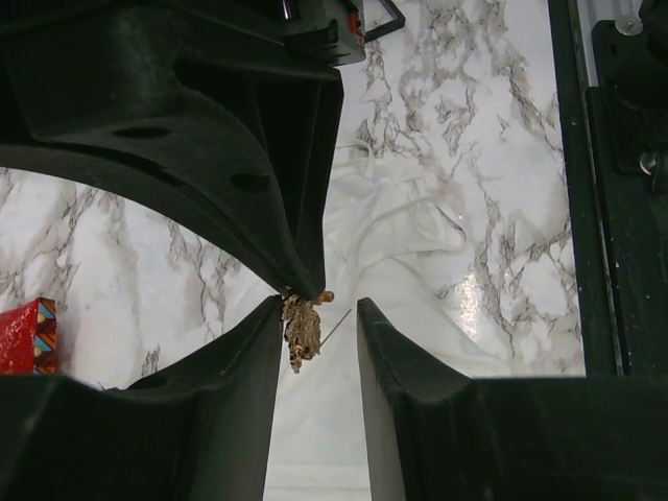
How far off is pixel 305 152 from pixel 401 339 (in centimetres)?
6.1

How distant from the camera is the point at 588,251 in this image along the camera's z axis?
0.39 m

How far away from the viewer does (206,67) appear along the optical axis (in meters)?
0.06

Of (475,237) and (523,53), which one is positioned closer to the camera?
(475,237)

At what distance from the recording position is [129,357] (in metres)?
0.36

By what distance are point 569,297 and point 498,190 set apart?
122mm

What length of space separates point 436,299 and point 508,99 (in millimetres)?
242

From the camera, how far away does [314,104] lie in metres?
0.12

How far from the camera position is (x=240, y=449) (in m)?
0.08

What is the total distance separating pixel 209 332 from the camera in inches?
14.60

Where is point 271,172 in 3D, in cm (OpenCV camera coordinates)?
(-1.4, -1.8, 8.8)

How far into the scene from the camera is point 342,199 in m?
0.41

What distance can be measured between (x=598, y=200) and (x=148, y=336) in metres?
0.46

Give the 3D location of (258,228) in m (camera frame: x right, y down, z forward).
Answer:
(-0.021, -0.007, 0.109)

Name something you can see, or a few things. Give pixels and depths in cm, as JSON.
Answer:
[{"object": "brooch", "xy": [302, 326], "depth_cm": 15.1}, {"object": "white garment", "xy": [418, 261], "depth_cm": 38.4}]

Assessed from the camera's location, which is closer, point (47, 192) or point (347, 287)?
point (347, 287)

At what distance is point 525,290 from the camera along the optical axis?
374 mm

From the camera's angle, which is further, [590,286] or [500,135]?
[500,135]
